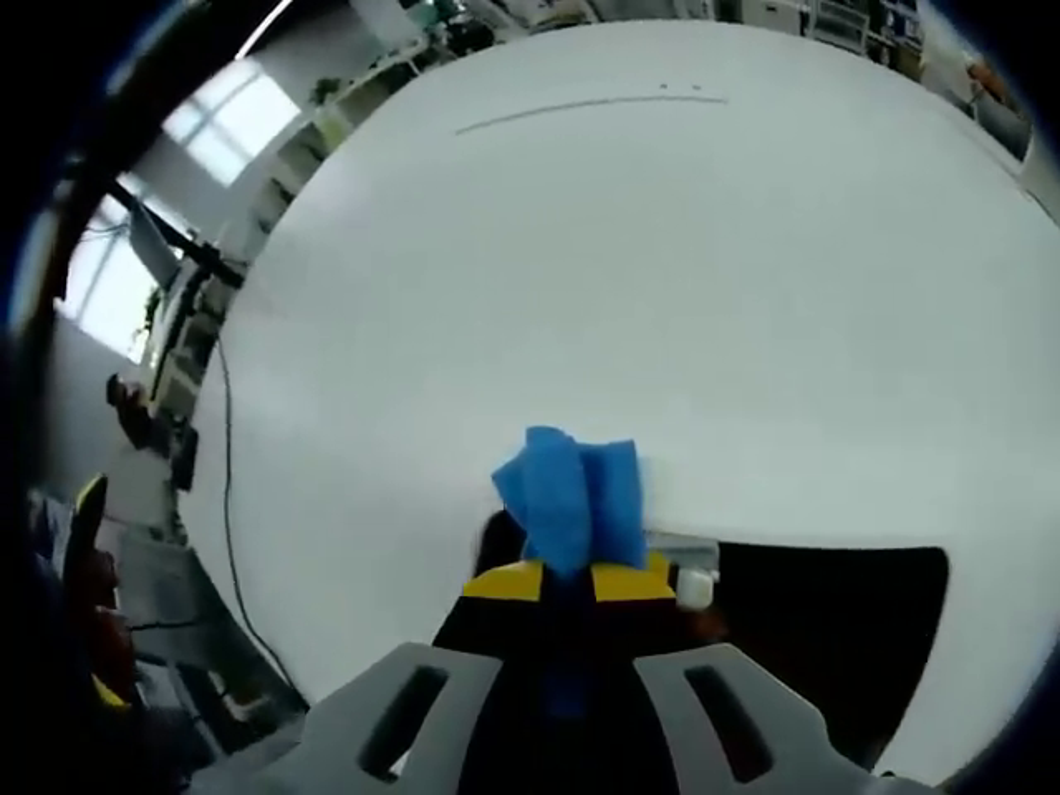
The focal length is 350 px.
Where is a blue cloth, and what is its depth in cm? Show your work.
Pixel: (572, 492)
Edges: (560, 431), (579, 569)
Apparent size = sqrt((579 - 560)^2 + (569 - 431)^2) = 139 px
True size ≈ 4.6 cm
Depth = focal length * true size / apparent size = 350 * 4.6 / 139 = 11.6 cm
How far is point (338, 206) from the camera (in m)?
0.349
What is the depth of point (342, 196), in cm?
36.2
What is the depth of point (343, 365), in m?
0.224
